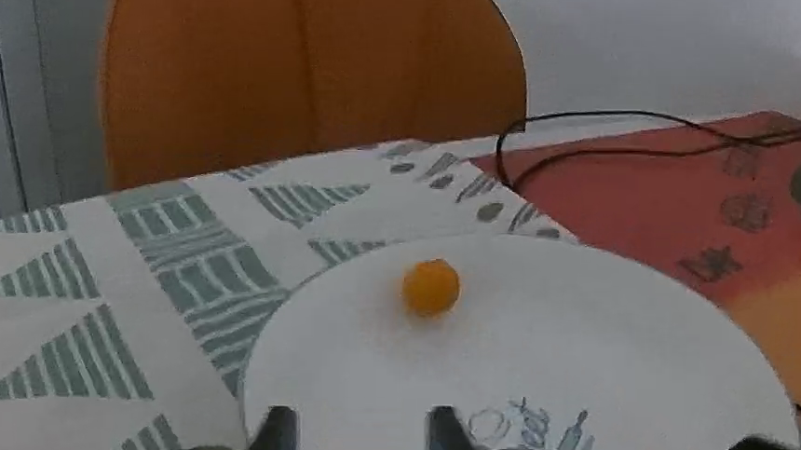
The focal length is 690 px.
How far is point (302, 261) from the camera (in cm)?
37.4
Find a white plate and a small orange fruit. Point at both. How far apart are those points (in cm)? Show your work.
White plate: at (606, 346), depth ≈ 29.6 cm
Small orange fruit: at (431, 287), depth ≈ 30.1 cm
Offset in the image plane ≈ 8.4 cm
Depth offset = 30.1 − 29.6 = 0.5 cm
Straight-line distance = √(offset in the image plane² + depth offset²) = √(8.4² + 0.5²) = 8.4 cm
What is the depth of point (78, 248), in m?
0.379
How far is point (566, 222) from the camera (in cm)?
44.2
